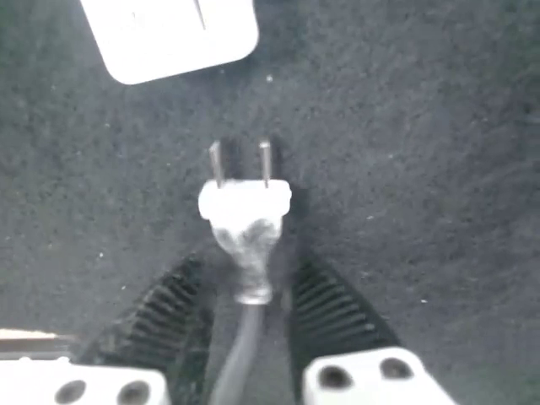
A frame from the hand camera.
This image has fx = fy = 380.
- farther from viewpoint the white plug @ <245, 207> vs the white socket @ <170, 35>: the white plug
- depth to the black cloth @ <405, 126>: 9.8cm
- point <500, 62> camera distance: 9.0cm
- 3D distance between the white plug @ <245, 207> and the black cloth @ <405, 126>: 4.6cm
